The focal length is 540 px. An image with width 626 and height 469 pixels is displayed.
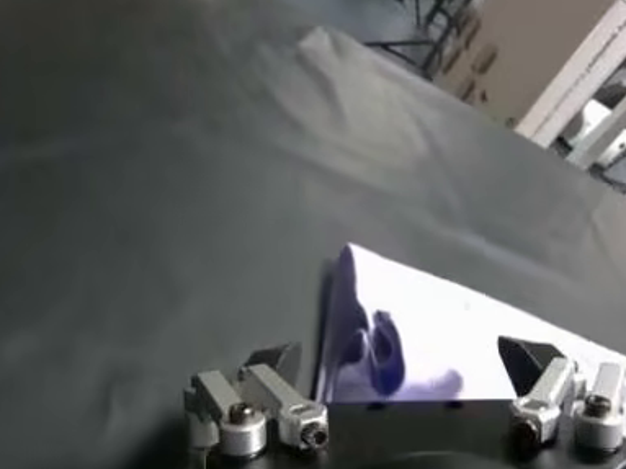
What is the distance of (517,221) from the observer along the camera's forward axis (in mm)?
412

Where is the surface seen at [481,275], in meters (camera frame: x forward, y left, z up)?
(0.348, -0.113, -0.027)

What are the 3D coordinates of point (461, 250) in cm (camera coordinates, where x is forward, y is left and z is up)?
(35.6, -10.1, -1.1)

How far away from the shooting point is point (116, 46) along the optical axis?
33.7 cm

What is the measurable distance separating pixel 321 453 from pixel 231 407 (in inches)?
1.21

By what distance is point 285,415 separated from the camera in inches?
6.35

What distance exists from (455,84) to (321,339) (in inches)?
64.10

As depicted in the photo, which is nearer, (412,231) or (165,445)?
(165,445)

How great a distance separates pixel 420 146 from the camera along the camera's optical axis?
0.420 m

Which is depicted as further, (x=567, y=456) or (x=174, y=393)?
(x=174, y=393)

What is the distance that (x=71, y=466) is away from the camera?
0.185 m

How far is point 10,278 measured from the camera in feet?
0.721

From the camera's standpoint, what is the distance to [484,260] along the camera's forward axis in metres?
0.359

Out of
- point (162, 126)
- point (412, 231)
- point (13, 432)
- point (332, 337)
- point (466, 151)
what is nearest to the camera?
point (13, 432)

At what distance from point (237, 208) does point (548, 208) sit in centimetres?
29.3

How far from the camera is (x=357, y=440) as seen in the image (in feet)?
0.514

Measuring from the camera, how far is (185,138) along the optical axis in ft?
1.021

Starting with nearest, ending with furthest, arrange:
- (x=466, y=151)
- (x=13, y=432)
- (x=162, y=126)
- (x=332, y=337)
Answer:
(x=13, y=432), (x=332, y=337), (x=162, y=126), (x=466, y=151)

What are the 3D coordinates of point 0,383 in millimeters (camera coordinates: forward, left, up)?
(194, 103, -50)

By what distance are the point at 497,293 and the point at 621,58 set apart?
1.054 meters

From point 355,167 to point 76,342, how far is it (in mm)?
208

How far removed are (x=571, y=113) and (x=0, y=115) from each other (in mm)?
1246

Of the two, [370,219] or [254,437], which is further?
[370,219]
